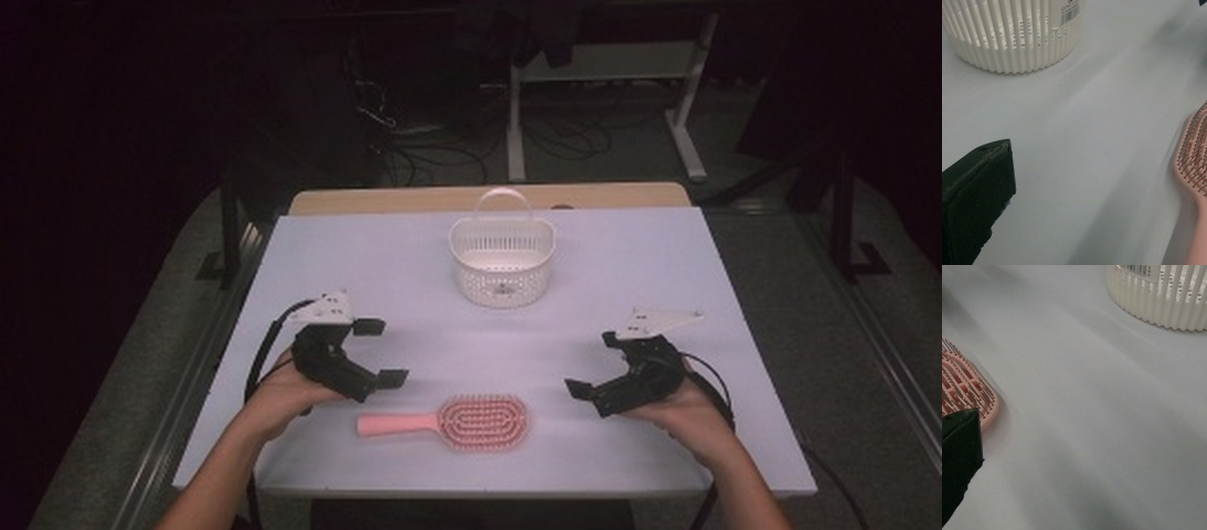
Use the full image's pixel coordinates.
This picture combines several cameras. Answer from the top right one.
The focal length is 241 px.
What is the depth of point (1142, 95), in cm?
26.2
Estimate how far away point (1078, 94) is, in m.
0.246
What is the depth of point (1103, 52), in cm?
29.9
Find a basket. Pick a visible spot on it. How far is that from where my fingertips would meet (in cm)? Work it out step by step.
Where the fingertips would meet: at (1128, 148), depth ~ 11.4 cm
Basket: at (1010, 33), depth ~ 20.7 cm
Forward = object depth - fingertip depth = 20.7 - 11.4 = 9.3 cm
Right of the fingertips ~ -9.3 cm
Down from the fingertips ~ -9.3 cm
Total distance = sqrt(forward**2 + right**2 + down**2) = sqrt(9.3**2 + (-9.3)**2 + (-9.3)**2) = 16.1 cm
